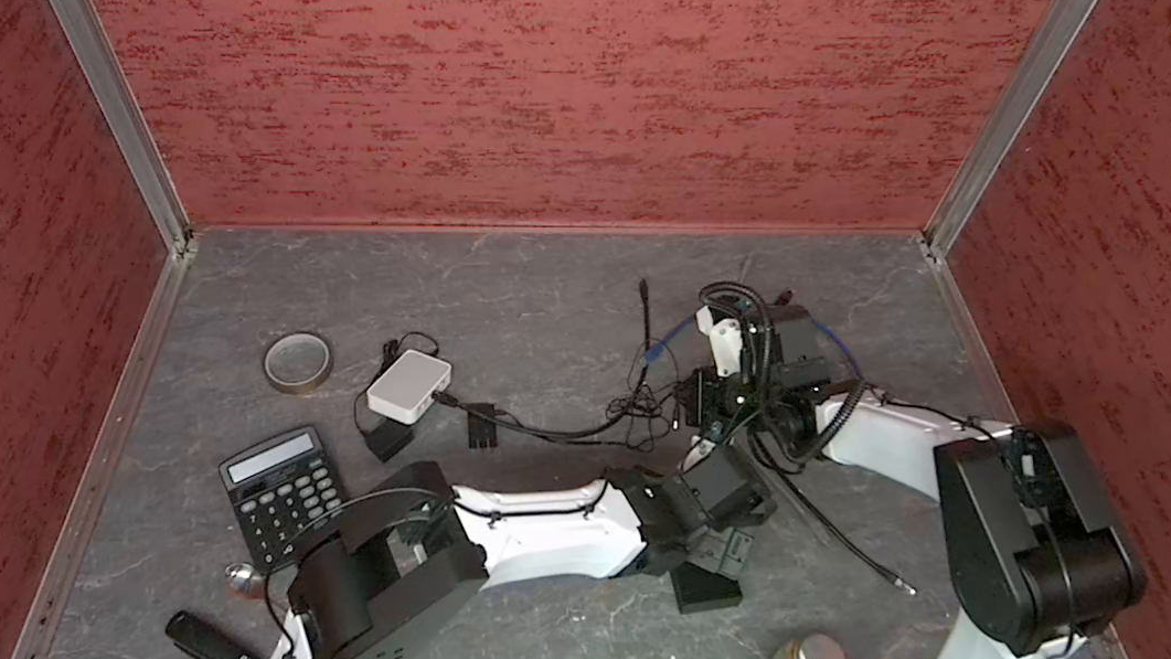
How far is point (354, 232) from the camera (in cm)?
123.9
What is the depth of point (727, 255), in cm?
121.8
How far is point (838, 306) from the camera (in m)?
1.160
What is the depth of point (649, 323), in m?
1.131
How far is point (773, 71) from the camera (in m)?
1.051
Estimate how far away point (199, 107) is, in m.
1.101
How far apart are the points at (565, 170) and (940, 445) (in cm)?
74.2
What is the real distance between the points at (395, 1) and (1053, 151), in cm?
86.0
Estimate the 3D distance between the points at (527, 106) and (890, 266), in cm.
60.0
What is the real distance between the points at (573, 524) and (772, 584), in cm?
42.1
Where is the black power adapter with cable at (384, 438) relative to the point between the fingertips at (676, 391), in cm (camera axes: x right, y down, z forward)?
-36.0, 5.8, -0.4
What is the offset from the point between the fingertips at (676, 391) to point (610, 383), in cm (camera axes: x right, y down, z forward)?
-7.1, -0.1, 8.6
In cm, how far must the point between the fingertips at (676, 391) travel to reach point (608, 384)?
11.5
